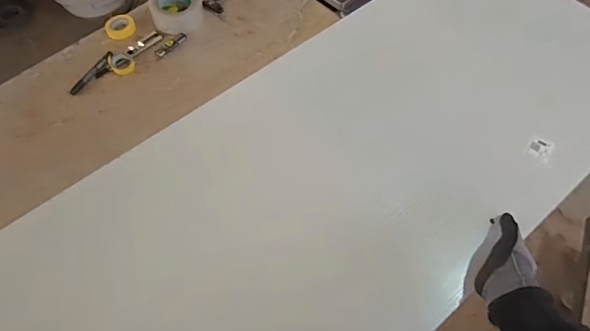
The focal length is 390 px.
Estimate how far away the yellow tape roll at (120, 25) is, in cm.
91.6
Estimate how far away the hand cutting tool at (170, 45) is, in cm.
88.0
